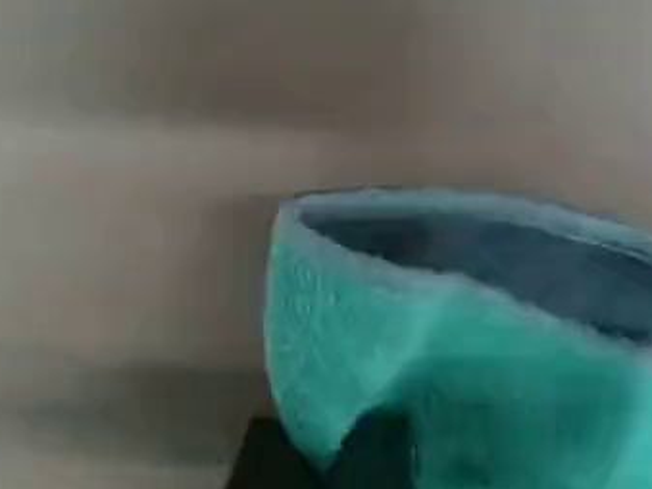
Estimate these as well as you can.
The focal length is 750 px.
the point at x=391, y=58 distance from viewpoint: 14.7 cm
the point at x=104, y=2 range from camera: 14.2 cm
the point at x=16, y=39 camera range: 14.5 cm
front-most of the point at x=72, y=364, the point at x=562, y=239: the point at x=562, y=239
